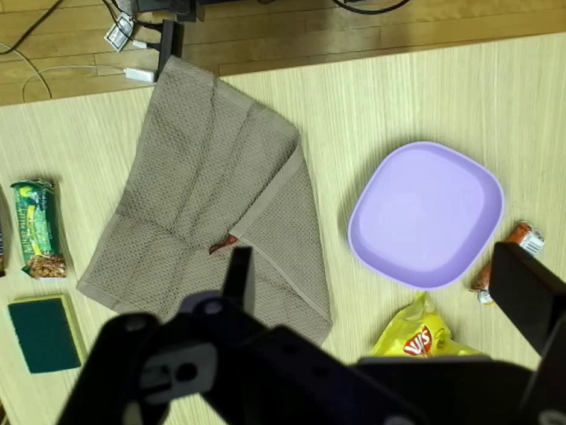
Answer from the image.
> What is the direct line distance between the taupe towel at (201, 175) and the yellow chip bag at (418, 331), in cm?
35.6 cm
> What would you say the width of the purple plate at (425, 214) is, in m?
0.180 m
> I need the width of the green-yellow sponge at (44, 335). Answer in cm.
7.4 cm
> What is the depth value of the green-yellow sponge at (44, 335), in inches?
23.8 in
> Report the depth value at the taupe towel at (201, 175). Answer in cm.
55.9 cm
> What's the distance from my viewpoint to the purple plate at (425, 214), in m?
0.595 m
